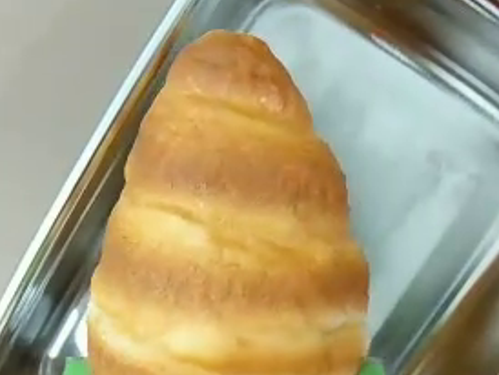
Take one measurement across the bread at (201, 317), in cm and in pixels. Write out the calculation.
Physical size ≈ 5.5 cm
Endpoints: (88, 317), (365, 317)
Size in the image = 365 - 88 = 277 px
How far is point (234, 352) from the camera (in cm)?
11.6
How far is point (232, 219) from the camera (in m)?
0.119
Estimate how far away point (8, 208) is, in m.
0.208
